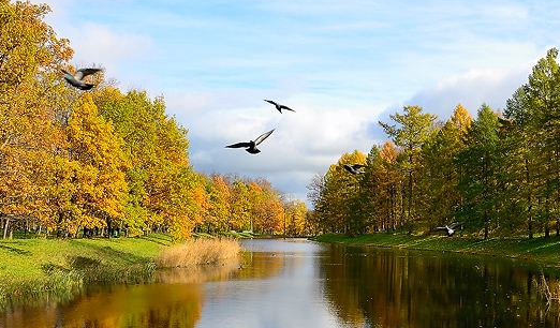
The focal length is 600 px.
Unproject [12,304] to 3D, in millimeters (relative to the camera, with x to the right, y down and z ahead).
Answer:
(-10726, 5646, 24388)

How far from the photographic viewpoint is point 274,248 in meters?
78.0

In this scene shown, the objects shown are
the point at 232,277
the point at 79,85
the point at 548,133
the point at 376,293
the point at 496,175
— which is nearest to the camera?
the point at 79,85

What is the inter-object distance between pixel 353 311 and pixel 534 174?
30260 mm

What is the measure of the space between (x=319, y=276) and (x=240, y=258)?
15500 millimetres

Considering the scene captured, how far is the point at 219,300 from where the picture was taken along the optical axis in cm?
2638

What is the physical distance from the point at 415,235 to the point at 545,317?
51276 millimetres

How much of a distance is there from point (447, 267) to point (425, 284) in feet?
33.3

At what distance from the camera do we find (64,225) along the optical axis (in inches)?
1482

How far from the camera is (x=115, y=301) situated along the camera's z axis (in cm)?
2570

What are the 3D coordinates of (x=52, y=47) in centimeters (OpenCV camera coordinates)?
(-1727, -883, 4555)

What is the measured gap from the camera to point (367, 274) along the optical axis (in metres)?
38.3

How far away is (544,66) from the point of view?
53.5 meters

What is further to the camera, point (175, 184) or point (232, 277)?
point (175, 184)

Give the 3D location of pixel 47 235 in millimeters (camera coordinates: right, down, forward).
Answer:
(-18122, 5554, 47335)

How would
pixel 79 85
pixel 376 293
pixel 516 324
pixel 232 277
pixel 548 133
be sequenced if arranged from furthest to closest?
pixel 548 133 → pixel 232 277 → pixel 376 293 → pixel 516 324 → pixel 79 85

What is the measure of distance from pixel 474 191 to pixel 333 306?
118 ft

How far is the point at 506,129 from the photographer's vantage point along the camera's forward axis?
56560 millimetres

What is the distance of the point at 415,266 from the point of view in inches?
1699

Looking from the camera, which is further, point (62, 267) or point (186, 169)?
point (186, 169)

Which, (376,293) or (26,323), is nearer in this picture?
(26,323)

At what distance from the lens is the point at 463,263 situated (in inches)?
1747

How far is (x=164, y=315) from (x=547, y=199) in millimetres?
34908
